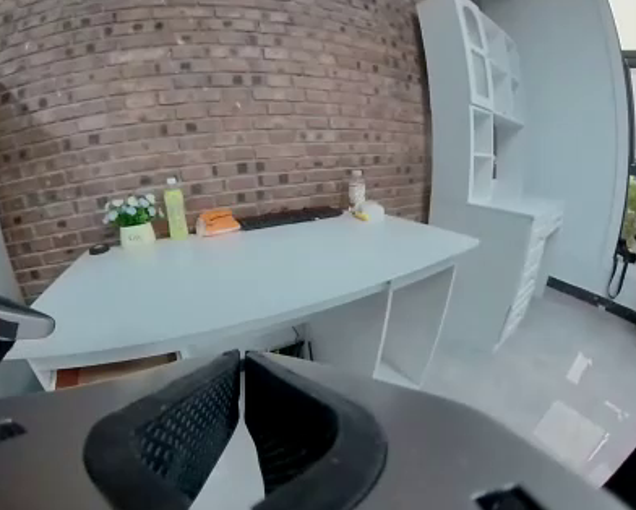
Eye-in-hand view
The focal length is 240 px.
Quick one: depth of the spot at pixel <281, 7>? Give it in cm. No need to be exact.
77cm
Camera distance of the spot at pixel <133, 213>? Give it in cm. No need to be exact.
64cm
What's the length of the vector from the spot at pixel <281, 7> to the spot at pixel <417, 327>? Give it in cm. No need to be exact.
145cm
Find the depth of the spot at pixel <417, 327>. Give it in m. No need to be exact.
1.01m
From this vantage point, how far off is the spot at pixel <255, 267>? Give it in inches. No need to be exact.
23in
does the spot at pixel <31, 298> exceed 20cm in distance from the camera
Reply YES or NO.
YES
